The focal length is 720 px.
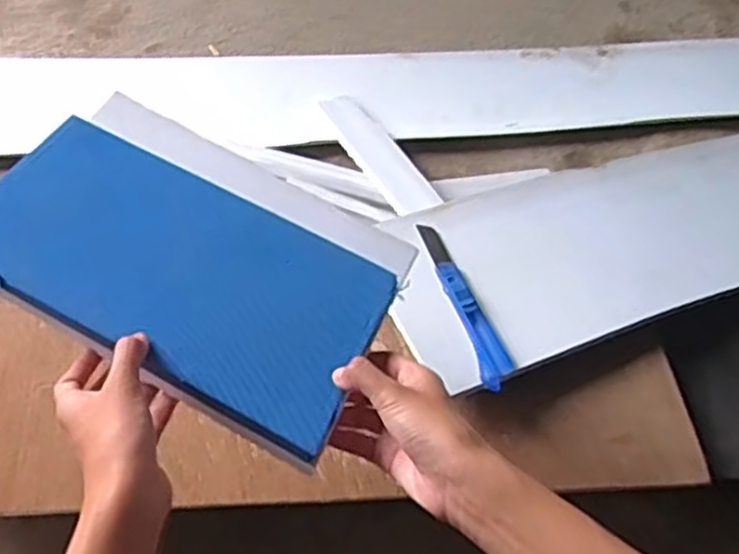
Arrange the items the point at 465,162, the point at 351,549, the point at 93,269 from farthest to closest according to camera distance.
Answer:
the point at 465,162 → the point at 351,549 → the point at 93,269

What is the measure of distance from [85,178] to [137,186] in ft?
0.12

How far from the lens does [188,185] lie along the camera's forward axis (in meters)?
0.52

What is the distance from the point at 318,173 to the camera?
855 millimetres

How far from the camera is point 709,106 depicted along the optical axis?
1004mm

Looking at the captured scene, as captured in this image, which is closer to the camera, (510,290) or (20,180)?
(20,180)

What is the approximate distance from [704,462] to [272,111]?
58.9 cm

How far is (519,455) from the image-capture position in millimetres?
690

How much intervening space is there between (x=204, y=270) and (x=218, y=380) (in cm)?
8.3

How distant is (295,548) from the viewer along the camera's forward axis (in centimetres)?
72.0

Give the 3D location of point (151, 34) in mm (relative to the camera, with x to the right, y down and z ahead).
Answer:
(-312, -346, 970)

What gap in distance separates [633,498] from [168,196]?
1.645 ft

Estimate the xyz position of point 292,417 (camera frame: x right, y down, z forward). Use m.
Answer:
(-0.050, 0.085, 0.452)

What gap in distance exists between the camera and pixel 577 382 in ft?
2.39

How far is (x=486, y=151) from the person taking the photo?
3.064 feet

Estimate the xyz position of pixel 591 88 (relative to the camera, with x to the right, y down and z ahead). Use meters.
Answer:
(0.289, -0.255, 0.991)

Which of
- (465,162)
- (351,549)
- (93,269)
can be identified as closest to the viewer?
(93,269)

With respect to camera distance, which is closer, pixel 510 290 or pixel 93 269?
pixel 93 269

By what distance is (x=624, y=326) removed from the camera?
74.1cm

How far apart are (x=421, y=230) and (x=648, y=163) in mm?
304

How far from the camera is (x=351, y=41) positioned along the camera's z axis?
3.261 feet

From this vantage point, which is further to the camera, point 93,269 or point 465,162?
point 465,162

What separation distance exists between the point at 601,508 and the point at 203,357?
16.98 inches
